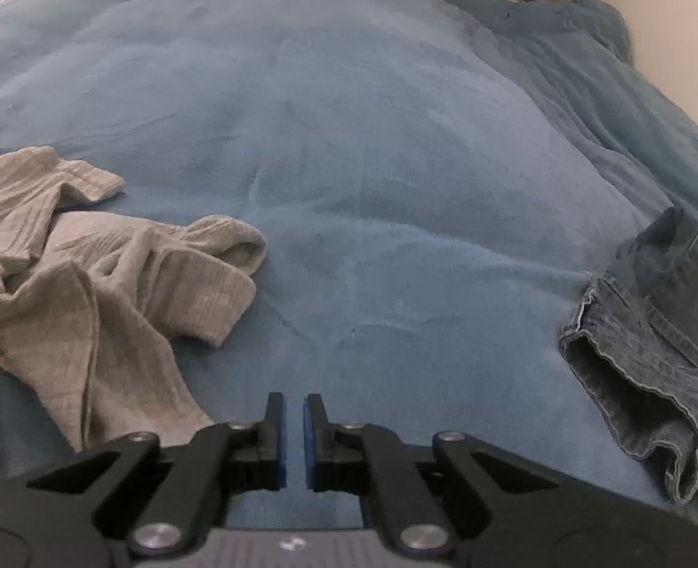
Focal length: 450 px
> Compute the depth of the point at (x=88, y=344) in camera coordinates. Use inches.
Approx. 6.0 in
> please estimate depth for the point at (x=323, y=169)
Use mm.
Approx. 310 mm
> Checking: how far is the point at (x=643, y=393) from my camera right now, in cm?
Approx. 23.4 cm
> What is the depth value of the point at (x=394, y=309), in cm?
Approx. 24.4 cm
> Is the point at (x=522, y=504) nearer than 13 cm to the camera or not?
Yes
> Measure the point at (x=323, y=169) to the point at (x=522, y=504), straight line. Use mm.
Approx. 277 mm
